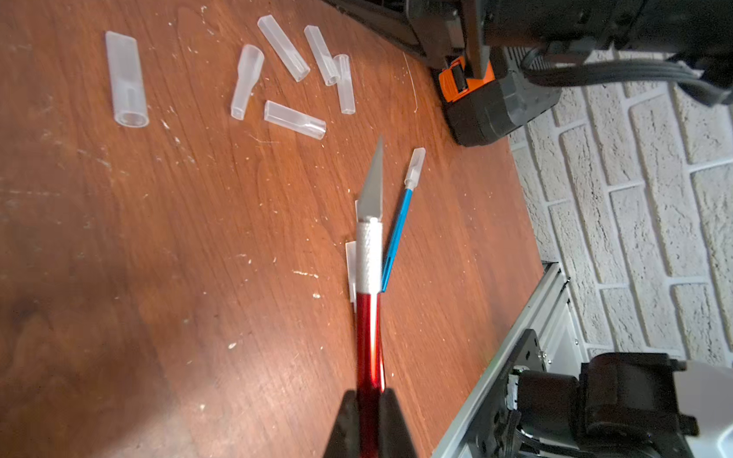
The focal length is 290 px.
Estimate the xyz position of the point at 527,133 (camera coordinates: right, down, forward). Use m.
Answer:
(0.293, -0.163, 0.533)

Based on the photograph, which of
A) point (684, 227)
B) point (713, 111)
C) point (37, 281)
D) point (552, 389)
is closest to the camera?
point (37, 281)

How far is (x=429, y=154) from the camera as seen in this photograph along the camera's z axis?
1.056ft

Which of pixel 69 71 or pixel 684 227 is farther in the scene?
pixel 684 227

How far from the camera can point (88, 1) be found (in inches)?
5.55

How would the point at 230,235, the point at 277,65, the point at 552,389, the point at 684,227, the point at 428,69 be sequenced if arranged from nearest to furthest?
the point at 230,235, the point at 277,65, the point at 552,389, the point at 428,69, the point at 684,227

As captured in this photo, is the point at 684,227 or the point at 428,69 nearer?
the point at 428,69

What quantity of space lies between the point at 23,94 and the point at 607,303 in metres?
0.739

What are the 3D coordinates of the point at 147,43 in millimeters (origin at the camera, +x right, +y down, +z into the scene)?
(-113, -89, 154)

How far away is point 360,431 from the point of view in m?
0.074

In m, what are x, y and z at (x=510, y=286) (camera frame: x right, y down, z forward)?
(0.202, 0.076, 0.412)

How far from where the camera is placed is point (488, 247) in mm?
385

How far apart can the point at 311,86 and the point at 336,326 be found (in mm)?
166

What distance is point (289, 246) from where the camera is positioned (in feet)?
0.621

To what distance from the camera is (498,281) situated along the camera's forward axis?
39.0 centimetres

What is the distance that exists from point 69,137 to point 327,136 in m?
0.141

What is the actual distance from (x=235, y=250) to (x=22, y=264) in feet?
0.255

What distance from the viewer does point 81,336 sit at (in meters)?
0.120

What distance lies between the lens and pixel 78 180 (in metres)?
0.128

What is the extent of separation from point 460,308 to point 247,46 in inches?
11.37

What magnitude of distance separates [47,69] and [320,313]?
17.0 cm

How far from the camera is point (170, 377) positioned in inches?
5.43

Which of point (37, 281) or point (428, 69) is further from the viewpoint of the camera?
point (428, 69)
